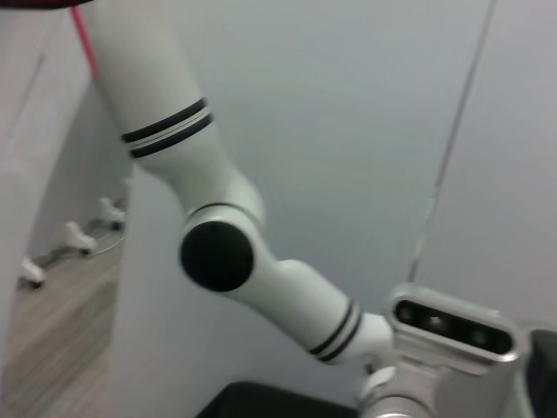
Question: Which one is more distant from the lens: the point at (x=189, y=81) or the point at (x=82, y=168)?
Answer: point at (x=82, y=168)

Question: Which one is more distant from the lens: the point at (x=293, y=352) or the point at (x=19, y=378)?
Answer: point at (x=19, y=378)

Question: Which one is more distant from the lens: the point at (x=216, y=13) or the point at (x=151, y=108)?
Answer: point at (x=216, y=13)

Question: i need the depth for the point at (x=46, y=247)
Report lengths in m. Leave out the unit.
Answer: 2.322

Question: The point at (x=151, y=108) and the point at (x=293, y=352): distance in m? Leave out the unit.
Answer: 0.490

